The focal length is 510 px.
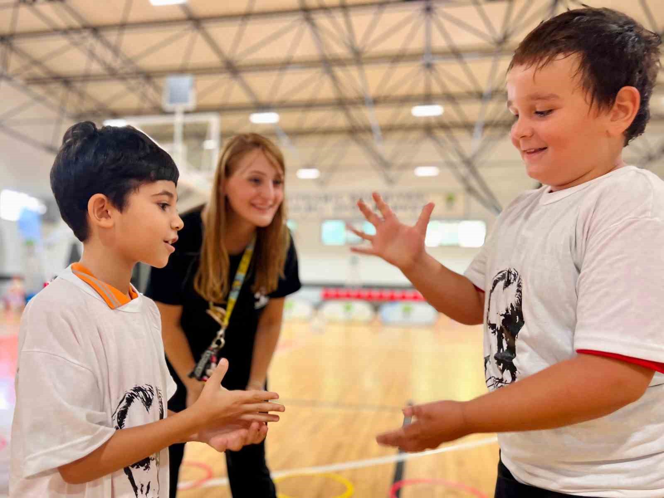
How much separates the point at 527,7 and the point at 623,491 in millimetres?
9468

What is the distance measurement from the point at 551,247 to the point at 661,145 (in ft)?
51.2

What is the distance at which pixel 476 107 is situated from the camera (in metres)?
13.2

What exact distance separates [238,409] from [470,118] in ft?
46.5

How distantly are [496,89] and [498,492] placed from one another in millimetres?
12223

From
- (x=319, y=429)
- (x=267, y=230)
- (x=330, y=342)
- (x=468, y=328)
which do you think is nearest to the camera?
(x=267, y=230)

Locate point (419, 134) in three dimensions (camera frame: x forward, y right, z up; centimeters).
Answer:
(1520, 259, 338)

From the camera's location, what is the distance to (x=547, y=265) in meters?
0.91

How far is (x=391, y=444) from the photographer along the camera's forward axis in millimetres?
869

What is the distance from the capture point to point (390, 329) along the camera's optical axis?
478 inches

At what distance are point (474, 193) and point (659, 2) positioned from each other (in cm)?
684

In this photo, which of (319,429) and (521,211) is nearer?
(521,211)

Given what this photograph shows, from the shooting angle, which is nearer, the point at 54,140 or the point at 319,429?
the point at 319,429

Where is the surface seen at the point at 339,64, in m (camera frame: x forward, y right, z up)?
(10.83, 0.16, 3.89)

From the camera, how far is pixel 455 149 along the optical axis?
14891 millimetres

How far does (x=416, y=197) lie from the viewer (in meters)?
14.0

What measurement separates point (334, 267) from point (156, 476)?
14563 mm

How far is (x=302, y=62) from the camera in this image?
11.0 metres

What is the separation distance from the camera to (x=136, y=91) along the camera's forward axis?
12.8 m

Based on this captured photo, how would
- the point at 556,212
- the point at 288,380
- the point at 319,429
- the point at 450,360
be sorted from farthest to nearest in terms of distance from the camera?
the point at 450,360 > the point at 288,380 > the point at 319,429 > the point at 556,212

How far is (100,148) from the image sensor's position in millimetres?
995

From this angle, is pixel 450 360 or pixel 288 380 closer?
pixel 288 380

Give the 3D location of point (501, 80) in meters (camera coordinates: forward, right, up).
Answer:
(11.55, 3.81, 3.79)
